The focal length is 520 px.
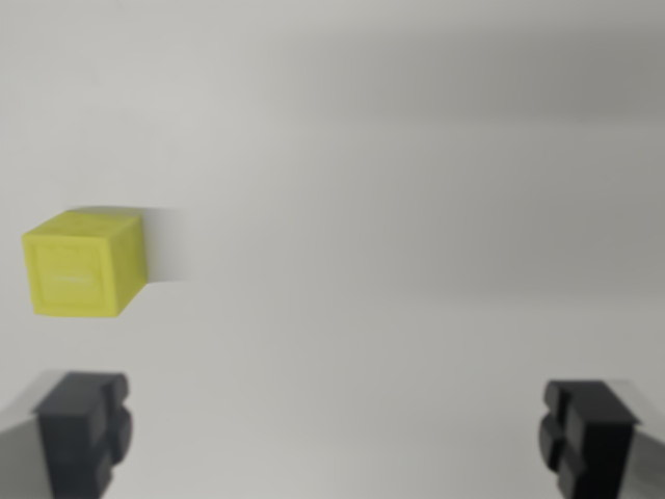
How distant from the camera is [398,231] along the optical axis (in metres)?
0.38

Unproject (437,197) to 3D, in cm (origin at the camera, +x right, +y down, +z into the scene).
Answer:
(6.8, -3.8, 36.7)

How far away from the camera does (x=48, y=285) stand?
33.8 centimetres

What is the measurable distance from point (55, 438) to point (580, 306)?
1.242 ft

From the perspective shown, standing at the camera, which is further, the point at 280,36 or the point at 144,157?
the point at 144,157

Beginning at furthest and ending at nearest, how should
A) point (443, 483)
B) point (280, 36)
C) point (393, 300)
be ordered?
point (443, 483), point (393, 300), point (280, 36)

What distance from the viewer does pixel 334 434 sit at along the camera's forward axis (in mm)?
433

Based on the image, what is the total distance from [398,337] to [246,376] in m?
0.12

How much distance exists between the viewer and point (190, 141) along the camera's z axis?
357 millimetres

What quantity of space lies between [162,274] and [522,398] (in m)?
0.29

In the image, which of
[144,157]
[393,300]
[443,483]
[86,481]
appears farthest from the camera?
[443,483]

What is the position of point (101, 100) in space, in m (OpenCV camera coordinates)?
(-0.158, -0.099, 0.349)

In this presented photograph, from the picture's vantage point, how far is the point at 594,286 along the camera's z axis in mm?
387

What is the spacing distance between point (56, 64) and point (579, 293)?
15.45 inches

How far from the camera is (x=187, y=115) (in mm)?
352

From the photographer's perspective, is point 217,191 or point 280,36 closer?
point 280,36

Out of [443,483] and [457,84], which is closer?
[457,84]

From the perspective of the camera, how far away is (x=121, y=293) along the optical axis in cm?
34.7

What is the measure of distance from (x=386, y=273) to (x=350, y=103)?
0.406ft

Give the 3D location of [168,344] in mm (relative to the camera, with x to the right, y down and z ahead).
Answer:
(-133, 72, 408)

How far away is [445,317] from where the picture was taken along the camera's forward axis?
39.7 cm

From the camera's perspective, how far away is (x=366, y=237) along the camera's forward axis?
0.38 m

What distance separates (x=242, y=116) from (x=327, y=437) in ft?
0.86
